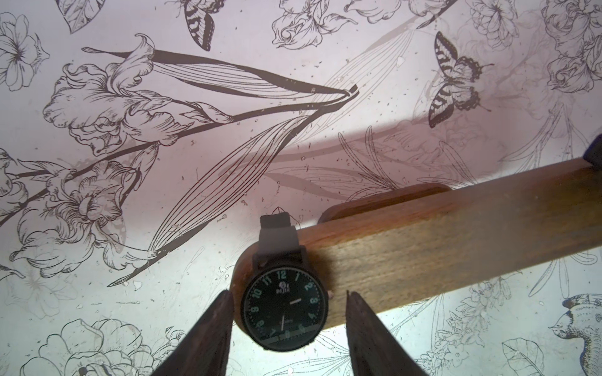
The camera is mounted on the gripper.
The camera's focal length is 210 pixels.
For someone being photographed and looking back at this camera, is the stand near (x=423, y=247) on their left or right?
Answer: Left
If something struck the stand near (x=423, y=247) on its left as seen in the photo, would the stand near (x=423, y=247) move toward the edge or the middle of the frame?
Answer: The edge
